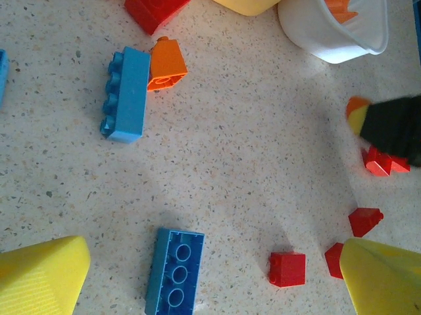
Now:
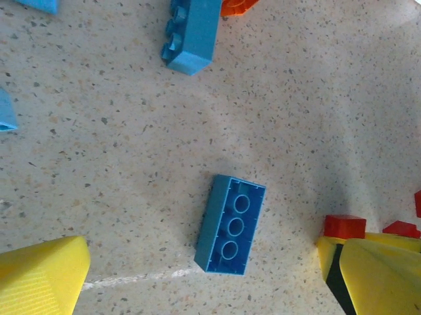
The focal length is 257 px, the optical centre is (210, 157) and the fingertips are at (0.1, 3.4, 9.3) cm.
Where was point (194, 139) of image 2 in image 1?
[136, 198]
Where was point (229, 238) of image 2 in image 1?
[175, 286]
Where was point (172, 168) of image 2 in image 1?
[117, 227]
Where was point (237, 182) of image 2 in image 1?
[176, 234]
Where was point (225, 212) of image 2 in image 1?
[168, 262]
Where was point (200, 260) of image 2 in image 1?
[149, 312]
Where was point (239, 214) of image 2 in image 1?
[182, 263]
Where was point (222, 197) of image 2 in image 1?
[164, 249]
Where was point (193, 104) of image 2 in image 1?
[133, 167]
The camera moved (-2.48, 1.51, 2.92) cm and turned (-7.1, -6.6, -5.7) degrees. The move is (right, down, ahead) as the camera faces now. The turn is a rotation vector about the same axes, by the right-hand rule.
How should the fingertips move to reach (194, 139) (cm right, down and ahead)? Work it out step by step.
In image 1: (136, 198)
Lens distortion: small
With the camera's turn undone = (136, 198) rotated by (7.1, 6.6, 5.7) degrees = (166, 159)
Parallax in x = 166 - 194 = -28 px
Pixels from centre = 166 - 210 = -44 px
Depth = (focal length * move right - pixels from centre * move ahead) / parallax = (257 * (-2.48) - (-44) * 2.92) / (-28) = (-637.36 - (-128.48)) / (-28) = -508.88 / (-28) = 18.2 cm
Right of the camera = (x - centre x) * depth / focal length = (194 - 210) * 18.2 / 257 = -1.1 cm
Down from the camera = (y - centre y) * depth / focal length = (139 - 157) * 18.2 / 257 = -1.3 cm
Offset = (right, down, depth) - fingertips = (-1.1, -1.3, 18.2) - (0.1, 3.4, 9.3) = (-1.2, -4.7, 8.9) cm
Between the fingers? no
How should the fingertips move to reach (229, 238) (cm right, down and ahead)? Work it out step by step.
In image 1: (175, 286)
Lens distortion: small
With the camera's turn undone = (175, 286) rotated by (7.1, 6.6, 5.7) degrees = (196, 245)
Parallax in x = 196 - 229 = -33 px
Pixels from centre = 196 - 210 = -14 px
Depth = (focal length * move right - pixels from centre * move ahead) / parallax = (257 * (-2.48) - (-14) * 2.92) / (-33) = (-637.36 - (-40.88)) / (-33) = -596.48 / (-33) = 18.1 cm
Right of the camera = (x - centre x) * depth / focal length = (229 - 210) * 18.1 / 257 = 1.3 cm
Down from the camera = (y - centre y) * depth / focal length = (238 - 157) * 18.1 / 257 = 5.7 cm
Offset = (right, down, depth) - fingertips = (1.3, 5.7, 18.1) - (0.1, 3.4, 9.3) = (1.2, 2.3, 8.8) cm
Between the fingers? no
